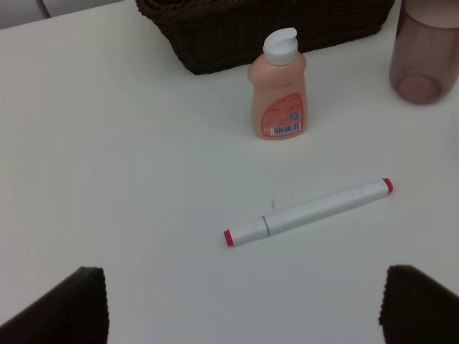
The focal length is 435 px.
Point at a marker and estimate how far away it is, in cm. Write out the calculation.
Pixel: (308, 211)
Endpoints: (225, 239), (392, 185)
Size in pixels = √((392 - 225)² + (239 - 185)²) = 176 px
Actual size ≈ 15.6 cm
Distance = focal length × actual size / size in pixels = 435 × 15.6 / 176 = 38.6 cm
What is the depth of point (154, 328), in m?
0.348
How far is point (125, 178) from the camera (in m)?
0.435
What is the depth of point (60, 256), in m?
0.391
